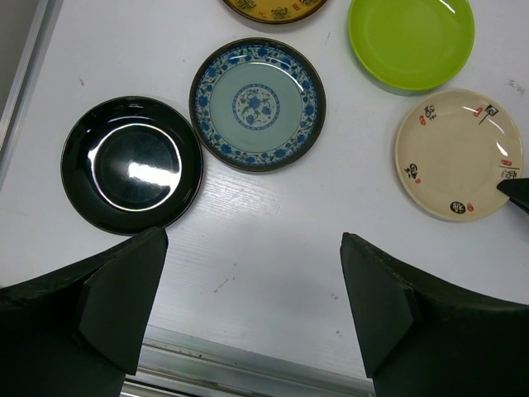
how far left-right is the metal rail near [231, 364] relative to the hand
left: 3.0cm

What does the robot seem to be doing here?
Picking up or arranging plates

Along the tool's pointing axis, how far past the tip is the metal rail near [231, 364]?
0.6cm

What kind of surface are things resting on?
They are on a flat white tabletop with a few dark scuff marks.

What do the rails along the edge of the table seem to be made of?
They look like they are made of silvery metal, possibly aluminium.

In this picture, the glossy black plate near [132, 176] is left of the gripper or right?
left

